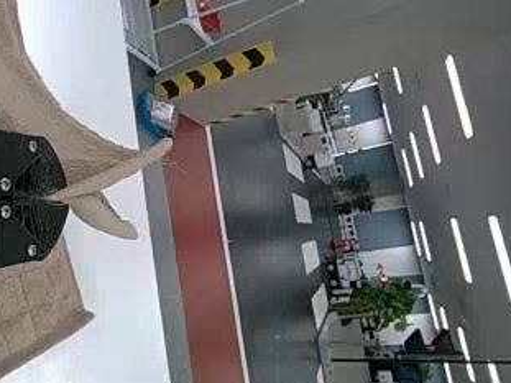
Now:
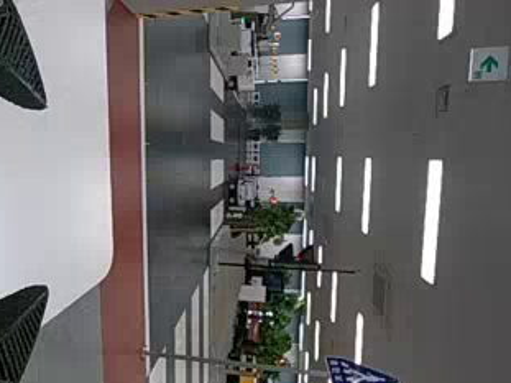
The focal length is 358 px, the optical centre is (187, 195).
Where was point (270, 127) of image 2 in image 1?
[360, 198]
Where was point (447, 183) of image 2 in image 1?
out of view
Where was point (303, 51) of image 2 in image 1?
[378, 116]
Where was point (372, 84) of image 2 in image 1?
[469, 135]
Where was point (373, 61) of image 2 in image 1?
[463, 111]
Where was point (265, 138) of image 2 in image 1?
[357, 210]
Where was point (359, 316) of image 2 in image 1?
out of view
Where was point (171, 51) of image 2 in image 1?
[241, 147]
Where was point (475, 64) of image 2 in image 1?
out of view
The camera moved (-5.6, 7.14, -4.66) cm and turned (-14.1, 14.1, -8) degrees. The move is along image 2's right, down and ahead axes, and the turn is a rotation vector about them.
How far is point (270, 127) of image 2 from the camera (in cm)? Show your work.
Same point in image 1: (360, 198)
Lens distortion: small
Corrected for the turn = (360, 198) rotated by (14.1, -14.1, 8) degrees = (267, 129)
Shift in x = 267 - 270 = -3 px, too small to triangulate
Estimated depth ≈ 1294.8 cm
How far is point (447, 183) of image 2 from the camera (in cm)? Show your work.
Same point in image 1: out of view, so can't triangulate
Estimated depth ≈ 333.8 cm
